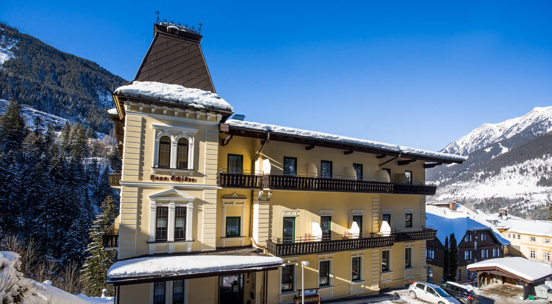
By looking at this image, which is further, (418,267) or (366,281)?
(418,267)

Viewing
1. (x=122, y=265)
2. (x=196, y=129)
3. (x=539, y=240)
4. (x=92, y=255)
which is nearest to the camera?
(x=122, y=265)

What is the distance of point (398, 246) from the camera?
28906 millimetres

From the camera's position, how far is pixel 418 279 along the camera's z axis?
30.4m

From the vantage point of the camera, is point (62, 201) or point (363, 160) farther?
point (62, 201)

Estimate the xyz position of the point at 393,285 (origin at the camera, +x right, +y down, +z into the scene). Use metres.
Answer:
(11.31, 12.82, 28.47)

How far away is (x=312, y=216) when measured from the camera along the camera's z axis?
23969 millimetres

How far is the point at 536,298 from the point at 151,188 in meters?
37.3

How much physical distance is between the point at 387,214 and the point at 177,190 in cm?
2067

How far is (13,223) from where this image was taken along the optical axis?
71688 millimetres

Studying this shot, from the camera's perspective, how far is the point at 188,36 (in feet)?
75.3

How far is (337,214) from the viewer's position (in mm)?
25297

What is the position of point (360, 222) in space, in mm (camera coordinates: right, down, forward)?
(7626, 6416, 26750)

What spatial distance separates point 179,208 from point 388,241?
17822mm

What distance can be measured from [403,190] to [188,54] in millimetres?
22843

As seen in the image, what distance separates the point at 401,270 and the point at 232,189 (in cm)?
1932

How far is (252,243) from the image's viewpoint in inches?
883

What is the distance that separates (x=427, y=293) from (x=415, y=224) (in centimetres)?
923

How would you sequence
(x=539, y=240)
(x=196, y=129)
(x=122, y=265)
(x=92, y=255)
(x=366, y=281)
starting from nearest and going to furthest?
(x=122, y=265), (x=196, y=129), (x=366, y=281), (x=92, y=255), (x=539, y=240)

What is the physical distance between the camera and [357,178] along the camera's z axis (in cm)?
2733

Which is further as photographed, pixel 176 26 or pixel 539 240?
pixel 539 240

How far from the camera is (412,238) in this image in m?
28.6

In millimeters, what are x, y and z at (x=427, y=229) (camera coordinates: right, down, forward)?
(16476, 8357, 32031)
